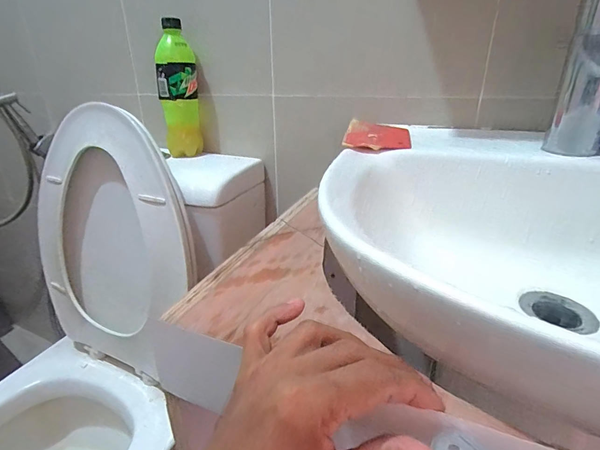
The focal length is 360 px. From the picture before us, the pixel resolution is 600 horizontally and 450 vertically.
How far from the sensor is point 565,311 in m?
0.364

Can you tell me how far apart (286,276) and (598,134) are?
1.117 feet

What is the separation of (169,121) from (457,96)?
1.444 ft

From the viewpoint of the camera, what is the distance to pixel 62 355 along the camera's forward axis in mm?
696

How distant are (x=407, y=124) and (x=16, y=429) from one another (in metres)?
0.855

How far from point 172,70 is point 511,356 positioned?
1.795 ft

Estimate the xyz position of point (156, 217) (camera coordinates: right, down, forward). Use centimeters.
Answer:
(-20.6, -1.1, 50.2)

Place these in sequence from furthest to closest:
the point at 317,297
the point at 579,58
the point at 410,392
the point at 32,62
the point at 32,62 > the point at 579,58 > the point at 317,297 > the point at 410,392

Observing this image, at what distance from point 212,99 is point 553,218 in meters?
0.514

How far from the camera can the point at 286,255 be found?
394 millimetres

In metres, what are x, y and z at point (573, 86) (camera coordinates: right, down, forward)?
(0.267, -0.137, 0.363)

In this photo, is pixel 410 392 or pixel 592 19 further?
pixel 592 19

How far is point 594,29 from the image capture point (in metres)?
0.338

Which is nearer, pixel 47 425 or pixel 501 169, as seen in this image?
pixel 501 169

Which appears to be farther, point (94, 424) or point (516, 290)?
point (94, 424)

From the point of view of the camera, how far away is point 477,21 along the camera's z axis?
435 millimetres

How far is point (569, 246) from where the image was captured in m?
0.392

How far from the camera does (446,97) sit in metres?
0.484

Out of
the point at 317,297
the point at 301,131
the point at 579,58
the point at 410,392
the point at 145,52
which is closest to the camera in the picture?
the point at 410,392

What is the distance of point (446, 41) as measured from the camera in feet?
1.513

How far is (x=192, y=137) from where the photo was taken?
60.7cm

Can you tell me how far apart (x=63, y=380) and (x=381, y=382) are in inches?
28.66

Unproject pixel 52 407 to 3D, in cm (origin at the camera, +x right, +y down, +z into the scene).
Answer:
(-48.5, 35.7, 67.7)
